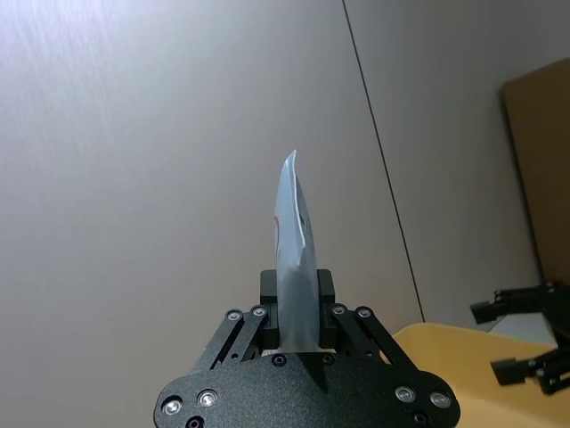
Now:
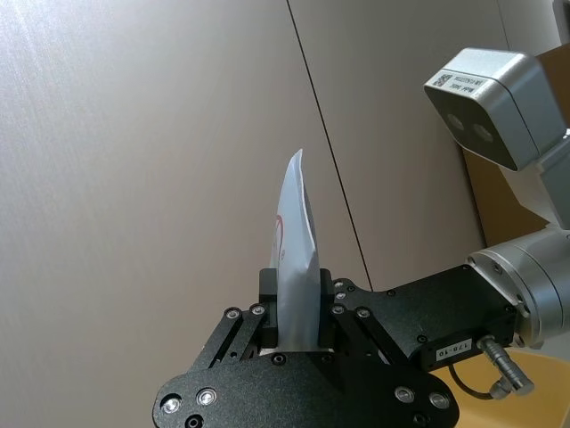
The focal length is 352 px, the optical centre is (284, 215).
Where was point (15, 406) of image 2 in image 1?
[84, 360]
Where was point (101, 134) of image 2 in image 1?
[163, 115]
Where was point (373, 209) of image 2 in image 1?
[419, 200]
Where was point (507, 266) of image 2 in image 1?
out of view
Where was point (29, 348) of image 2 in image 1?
[96, 309]
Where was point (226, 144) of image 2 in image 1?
[277, 129]
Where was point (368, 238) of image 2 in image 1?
[412, 229]
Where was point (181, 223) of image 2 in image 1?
[232, 203]
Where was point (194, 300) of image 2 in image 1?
[242, 278]
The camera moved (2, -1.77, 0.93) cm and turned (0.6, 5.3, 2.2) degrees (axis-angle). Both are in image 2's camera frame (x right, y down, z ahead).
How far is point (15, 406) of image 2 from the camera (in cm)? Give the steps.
Match in image 1: (84, 360)
Lens distortion: small
Corrected for the turn = (84, 360) rotated by (-0.6, -5.3, -2.2) degrees = (44, 382)
Shift in x = 44 - 15 = 29 px
Pixels from centre = 44 - 284 = -240 px
Depth = (focal length * move right - pixels from centre * move ahead) / shift = (352 * 2 - (-240) * 0.93) / 29 = (704 - (-223.2)) / 29 = 927.2 / 29 = 32.0 cm
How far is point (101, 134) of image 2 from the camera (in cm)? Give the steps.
Match in image 1: (163, 115)
Lens distortion: small
Corrected for the turn = (163, 115) rotated by (-0.6, -5.3, -2.2) degrees = (122, 121)
Shift in x = 122 - 101 = 21 px
Pixels from centre = 122 - 284 = -162 px
Depth = (focal length * move right - pixels from centre * move ahead) / shift = (352 * 2 - (-162) * 0.93) / 21 = (704 - (-150.66)) / 21 = 854.66 / 21 = 40.7 cm
